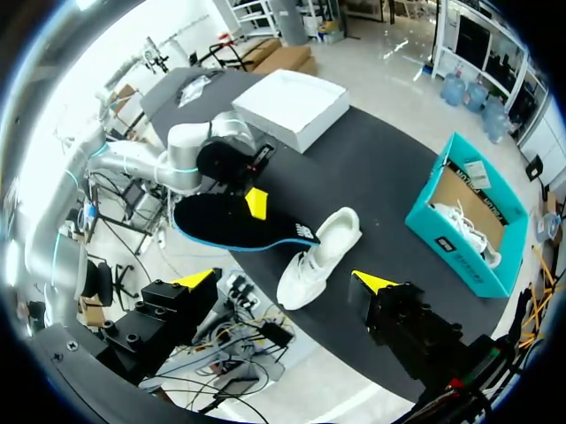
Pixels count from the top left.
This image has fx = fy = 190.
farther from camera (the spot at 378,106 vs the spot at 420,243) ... The spot at 378,106
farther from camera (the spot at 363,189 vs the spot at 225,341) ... The spot at 225,341
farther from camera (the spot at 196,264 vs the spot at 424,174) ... The spot at 196,264
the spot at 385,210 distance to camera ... 18.8 inches
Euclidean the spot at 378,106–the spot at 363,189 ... 62.8 inches
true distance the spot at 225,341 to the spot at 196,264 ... 28.6 inches
